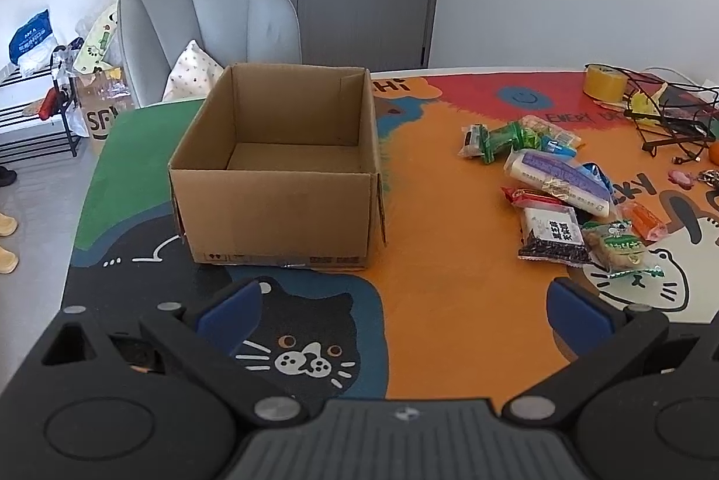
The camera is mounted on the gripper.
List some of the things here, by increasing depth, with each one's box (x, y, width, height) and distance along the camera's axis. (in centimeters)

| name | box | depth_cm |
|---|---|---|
| green snack package | [582, 220, 82, 57] | 37.2 |
| orange snack package | [617, 200, 51, 42] | 41.5 |
| cardboard box | [170, 64, 214, 205] | 45.1 |
| green snack package | [479, 121, 62, 43] | 50.7 |
| yellow tape roll | [583, 64, 45, 40] | 71.7 |
| white pillow | [162, 40, 62, 62] | 85.3 |
| cardboard box | [75, 68, 61, 84] | 143.5 |

